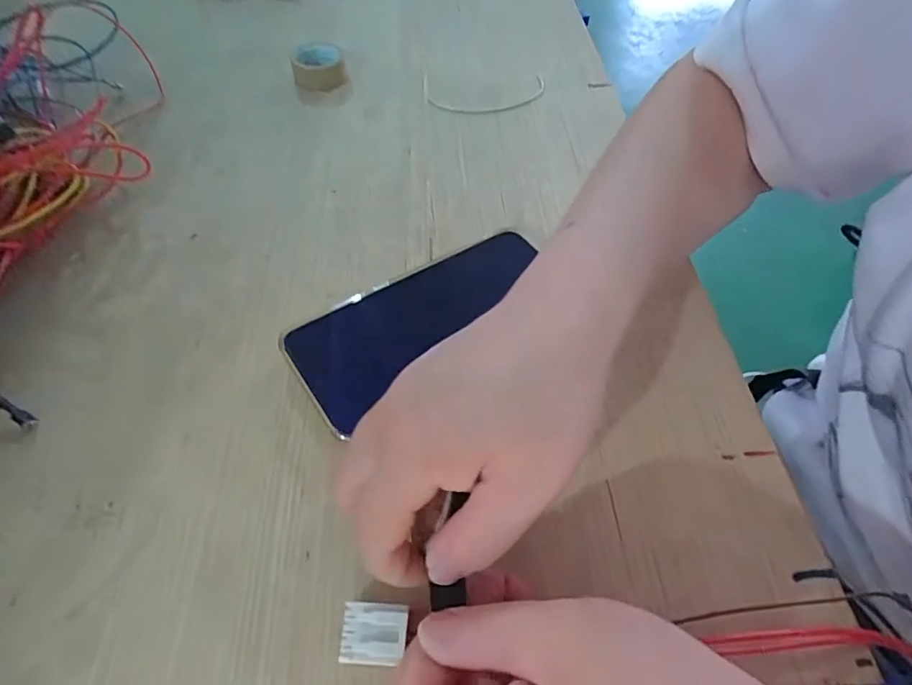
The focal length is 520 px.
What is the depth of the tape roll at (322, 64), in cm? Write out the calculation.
Endpoints: (291, 66), (345, 66)
Physical size ≈ 4.6 cm
Size in pixels = 345 - 291 = 54 px
Distance from the camera = focal length × physical size / size in pixels = 520 × 4.6 / 54 = 44.3 cm
